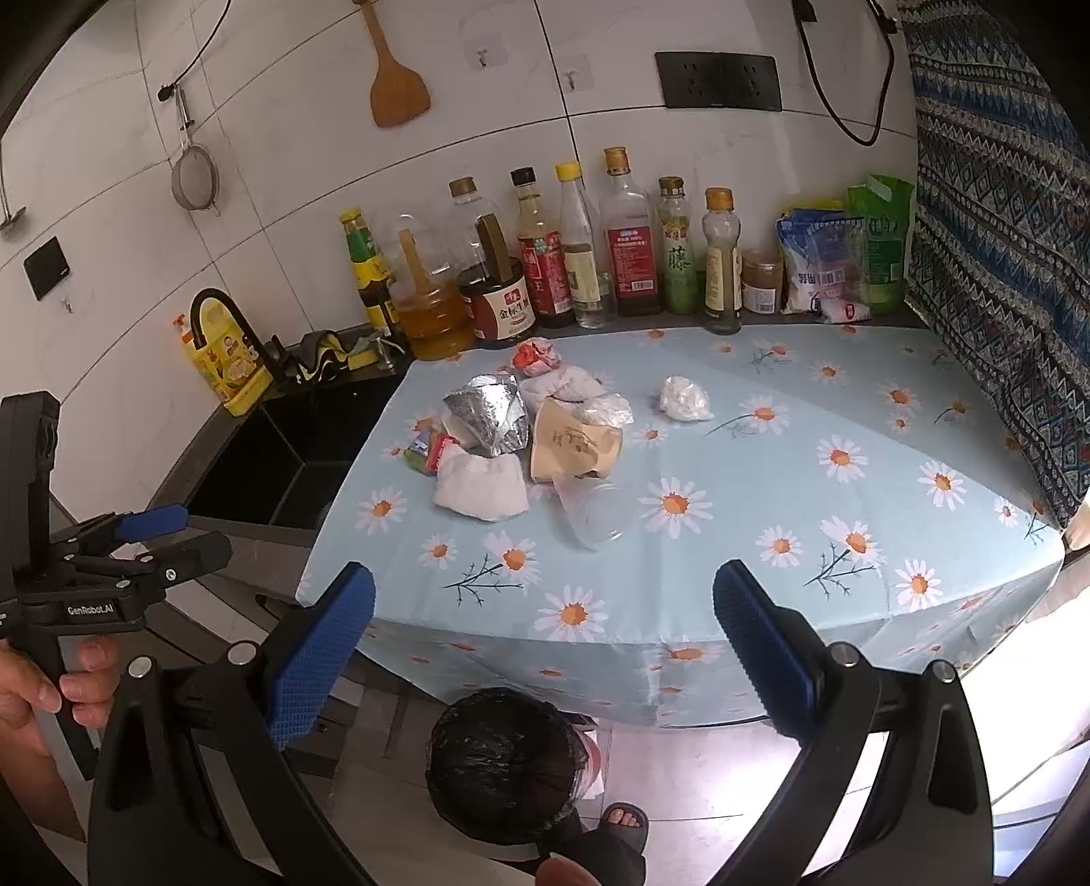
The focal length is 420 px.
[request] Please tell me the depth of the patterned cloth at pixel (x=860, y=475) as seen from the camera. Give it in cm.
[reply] Around 31.9 cm.
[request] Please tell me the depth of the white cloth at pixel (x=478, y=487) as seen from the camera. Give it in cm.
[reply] Around 37.5 cm.
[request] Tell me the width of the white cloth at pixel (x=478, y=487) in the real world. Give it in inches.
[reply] 2.3 in wide.
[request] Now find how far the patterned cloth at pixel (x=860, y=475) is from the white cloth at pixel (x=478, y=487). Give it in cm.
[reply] 37.2 cm
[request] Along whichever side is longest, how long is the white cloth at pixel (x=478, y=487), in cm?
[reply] I'd say 8.7 cm.
